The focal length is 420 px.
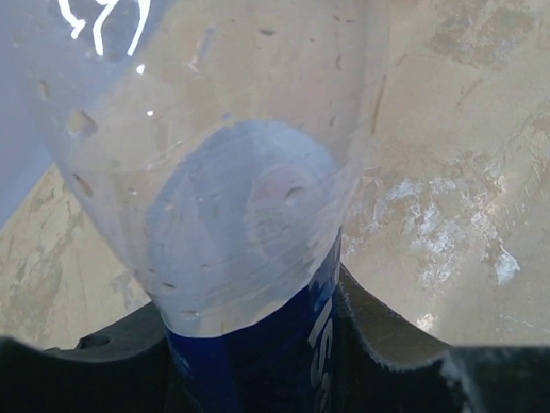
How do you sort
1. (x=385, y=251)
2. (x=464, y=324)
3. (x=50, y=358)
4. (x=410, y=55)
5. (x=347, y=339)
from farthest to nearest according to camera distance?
(x=410, y=55) > (x=385, y=251) > (x=464, y=324) > (x=347, y=339) > (x=50, y=358)

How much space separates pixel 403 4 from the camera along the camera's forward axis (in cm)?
43.3

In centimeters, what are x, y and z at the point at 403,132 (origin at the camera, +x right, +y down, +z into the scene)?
(11.9, -6.8, 37.4)

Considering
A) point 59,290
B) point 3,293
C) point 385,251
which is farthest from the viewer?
point 3,293

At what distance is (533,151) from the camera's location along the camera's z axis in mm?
317

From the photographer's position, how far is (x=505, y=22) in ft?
1.215

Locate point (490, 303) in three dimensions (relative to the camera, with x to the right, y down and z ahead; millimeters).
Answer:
(156, 70, 291)

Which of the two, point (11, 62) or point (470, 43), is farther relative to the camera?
point (11, 62)

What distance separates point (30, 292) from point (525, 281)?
0.520 meters

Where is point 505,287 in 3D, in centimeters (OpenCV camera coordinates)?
(16.7, 5.9, 29.0)

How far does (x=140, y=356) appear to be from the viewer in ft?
0.213

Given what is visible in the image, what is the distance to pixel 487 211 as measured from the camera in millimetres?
315

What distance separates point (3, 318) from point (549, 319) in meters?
0.563

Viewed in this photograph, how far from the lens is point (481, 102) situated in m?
0.351

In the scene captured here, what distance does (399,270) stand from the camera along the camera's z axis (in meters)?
0.328

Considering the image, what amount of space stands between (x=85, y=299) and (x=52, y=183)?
0.649ft

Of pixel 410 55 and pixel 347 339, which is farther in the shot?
pixel 410 55

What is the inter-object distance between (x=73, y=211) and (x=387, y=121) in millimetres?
397

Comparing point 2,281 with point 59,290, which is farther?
point 2,281

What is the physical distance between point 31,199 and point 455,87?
1.811ft

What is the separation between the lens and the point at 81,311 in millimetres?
461

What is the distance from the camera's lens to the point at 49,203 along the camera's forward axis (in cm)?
56.1

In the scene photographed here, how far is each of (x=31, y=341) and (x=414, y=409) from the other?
1.749 ft
